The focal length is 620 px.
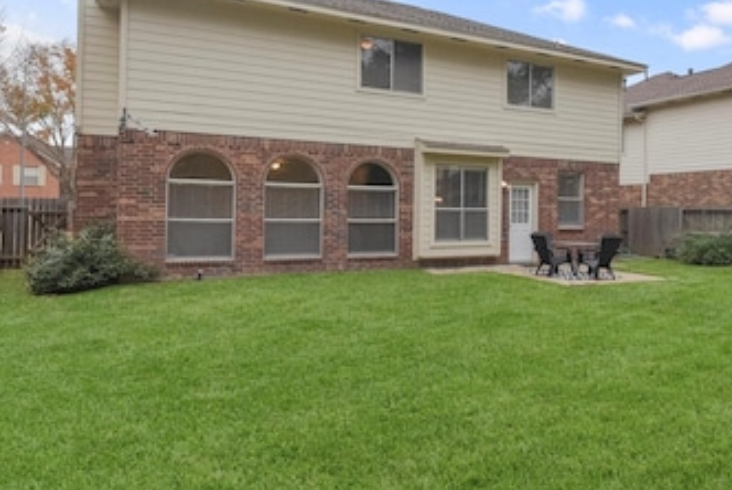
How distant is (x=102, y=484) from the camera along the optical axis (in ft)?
12.4

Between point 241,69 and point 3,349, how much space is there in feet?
23.5

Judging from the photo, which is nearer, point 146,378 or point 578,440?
point 578,440

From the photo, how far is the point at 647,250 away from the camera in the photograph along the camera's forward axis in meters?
17.6

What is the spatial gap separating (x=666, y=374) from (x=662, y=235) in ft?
44.3

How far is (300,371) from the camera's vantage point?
5.80m

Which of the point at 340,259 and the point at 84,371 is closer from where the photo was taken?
the point at 84,371

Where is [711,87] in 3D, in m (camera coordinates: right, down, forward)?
(11.46, -5.24, 18.84)

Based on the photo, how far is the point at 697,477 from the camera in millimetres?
3267

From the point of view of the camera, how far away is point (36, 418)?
498 centimetres

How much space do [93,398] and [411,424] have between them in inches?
101

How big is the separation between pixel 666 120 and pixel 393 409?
66.3 feet

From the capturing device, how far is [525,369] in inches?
217

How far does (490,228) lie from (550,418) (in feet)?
34.3

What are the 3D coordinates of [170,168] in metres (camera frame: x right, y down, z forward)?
(-3.46, -1.43, 12.36)

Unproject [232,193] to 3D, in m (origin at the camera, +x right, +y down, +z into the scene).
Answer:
(-2.46, -1.03, 12.78)

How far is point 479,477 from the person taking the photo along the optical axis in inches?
137

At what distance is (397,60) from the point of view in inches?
540

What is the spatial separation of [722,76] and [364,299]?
56.3ft

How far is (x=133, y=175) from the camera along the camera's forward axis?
1214cm

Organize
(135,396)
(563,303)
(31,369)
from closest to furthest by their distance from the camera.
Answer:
1. (135,396)
2. (31,369)
3. (563,303)

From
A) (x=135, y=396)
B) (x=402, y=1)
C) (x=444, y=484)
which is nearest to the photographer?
(x=444, y=484)

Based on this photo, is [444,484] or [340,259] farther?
[340,259]
